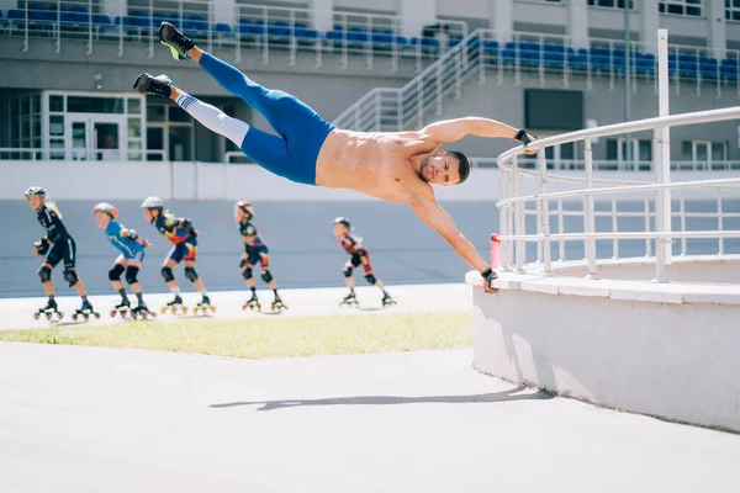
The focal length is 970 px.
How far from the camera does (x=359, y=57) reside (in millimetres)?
36031

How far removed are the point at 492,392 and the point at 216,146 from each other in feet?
103

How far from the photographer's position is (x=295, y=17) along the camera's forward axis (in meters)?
36.5

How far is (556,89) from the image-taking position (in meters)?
38.5

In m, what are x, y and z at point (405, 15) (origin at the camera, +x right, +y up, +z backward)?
(1.38, 9.09, -38.31)

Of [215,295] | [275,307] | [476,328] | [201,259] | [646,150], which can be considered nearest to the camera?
[476,328]

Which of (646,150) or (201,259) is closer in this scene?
(201,259)

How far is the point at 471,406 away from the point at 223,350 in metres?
3.72

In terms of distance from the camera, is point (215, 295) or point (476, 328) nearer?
point (476, 328)

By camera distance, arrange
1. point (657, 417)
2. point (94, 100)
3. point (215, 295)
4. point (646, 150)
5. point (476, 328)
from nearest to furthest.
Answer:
point (657, 417) < point (476, 328) < point (215, 295) < point (94, 100) < point (646, 150)

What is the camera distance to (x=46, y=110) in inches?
1291

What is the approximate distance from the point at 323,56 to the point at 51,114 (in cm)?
976

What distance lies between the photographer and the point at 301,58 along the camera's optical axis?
115 feet

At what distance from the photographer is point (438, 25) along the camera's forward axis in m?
38.8

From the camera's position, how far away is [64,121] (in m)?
33.2

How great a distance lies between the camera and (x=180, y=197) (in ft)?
93.2

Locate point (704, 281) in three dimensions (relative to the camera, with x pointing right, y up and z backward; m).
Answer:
(3.80, -0.40, -11.05)

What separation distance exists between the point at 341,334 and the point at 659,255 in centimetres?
556

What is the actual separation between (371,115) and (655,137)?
29000 mm

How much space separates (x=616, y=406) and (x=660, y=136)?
2.02 meters

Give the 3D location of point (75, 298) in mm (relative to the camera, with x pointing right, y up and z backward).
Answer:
(-5609, -999, -18578)

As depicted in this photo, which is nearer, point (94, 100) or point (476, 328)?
point (476, 328)

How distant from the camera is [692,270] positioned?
10.9 meters
